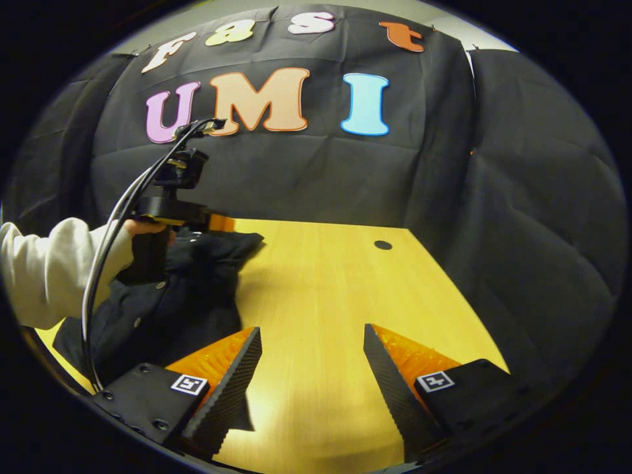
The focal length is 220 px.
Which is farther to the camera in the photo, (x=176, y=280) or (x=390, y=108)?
(x=390, y=108)

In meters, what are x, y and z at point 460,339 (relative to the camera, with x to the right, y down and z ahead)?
(0.248, 0.186, 0.266)

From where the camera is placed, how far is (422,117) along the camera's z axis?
0.62m

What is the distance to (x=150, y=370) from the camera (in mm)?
55

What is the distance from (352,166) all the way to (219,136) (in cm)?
47.8

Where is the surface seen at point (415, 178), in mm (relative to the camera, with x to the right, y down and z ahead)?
(363, -254, 717)

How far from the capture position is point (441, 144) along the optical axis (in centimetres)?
66.5

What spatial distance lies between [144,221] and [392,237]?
625 millimetres

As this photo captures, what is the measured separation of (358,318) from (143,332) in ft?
1.14

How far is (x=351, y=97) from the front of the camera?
0.59 metres

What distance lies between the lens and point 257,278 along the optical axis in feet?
1.31

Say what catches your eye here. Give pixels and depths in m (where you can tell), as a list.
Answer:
- cable (116, 224)
- garment (182, 297): 0.309 m
- white sleeve (51, 270)

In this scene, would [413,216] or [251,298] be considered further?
[413,216]

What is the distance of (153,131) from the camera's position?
59.4cm

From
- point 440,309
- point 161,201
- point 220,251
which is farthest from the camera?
point 220,251

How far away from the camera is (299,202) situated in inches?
29.34

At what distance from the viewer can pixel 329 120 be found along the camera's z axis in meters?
0.63

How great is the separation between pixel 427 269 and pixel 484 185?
54.7 centimetres
